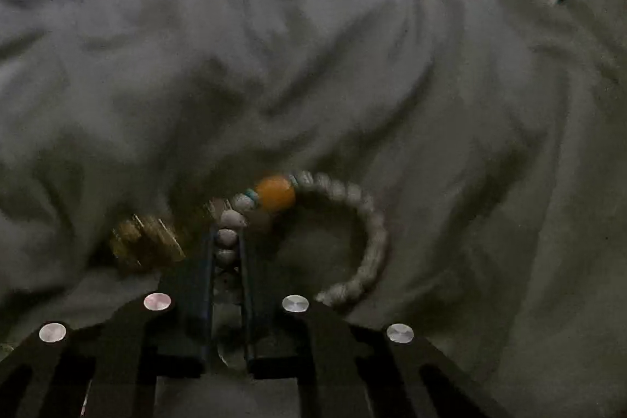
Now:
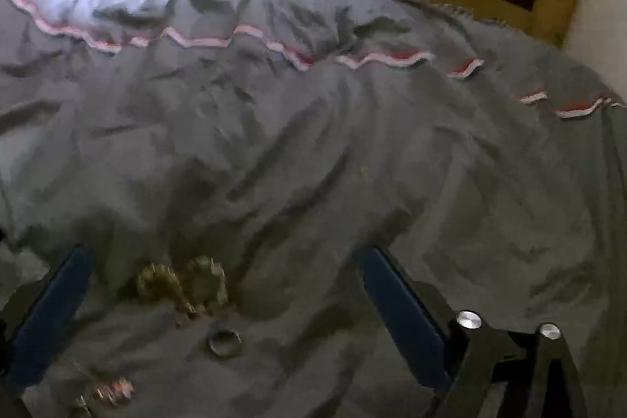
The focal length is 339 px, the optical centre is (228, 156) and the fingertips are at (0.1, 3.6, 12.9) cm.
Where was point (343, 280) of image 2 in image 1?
[443, 250]
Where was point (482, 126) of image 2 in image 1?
[592, 47]
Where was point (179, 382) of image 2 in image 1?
[165, 403]
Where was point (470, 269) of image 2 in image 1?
[618, 234]
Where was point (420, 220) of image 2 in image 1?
[542, 162]
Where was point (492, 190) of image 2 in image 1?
[626, 125]
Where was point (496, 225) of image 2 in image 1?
out of view
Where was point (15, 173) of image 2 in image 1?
out of view
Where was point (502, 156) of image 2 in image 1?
[622, 85]
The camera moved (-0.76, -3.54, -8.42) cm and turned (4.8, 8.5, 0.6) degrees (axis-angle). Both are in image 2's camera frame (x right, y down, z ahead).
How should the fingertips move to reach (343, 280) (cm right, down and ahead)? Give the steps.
Match in image 1: (443, 250)
Lens distortion: too large to triangulate
Depth by eye ~ 20.1 cm
Right of the camera ~ 7.5 cm
Down from the camera ~ 8.1 cm
Offset = (right, down, depth) - fingertips = (7.5, 8.1, 20.1) - (0.1, 3.6, 12.9) = (7.4, 4.5, 7.2) cm
If I closed now, would that point be between the fingertips? no
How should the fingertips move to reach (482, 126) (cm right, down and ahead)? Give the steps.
Match in image 1: (592, 47)
Lens distortion: too large to triangulate
Depth by eye ~ 22.8 cm
Right of the camera ~ 21.7 cm
Down from the camera ~ -2.5 cm
Offset = (right, down, depth) - fingertips = (21.7, -2.5, 22.8) - (0.1, 3.6, 12.9) = (21.6, -6.1, 9.9) cm
If I closed now, would that point be between the fingertips? no
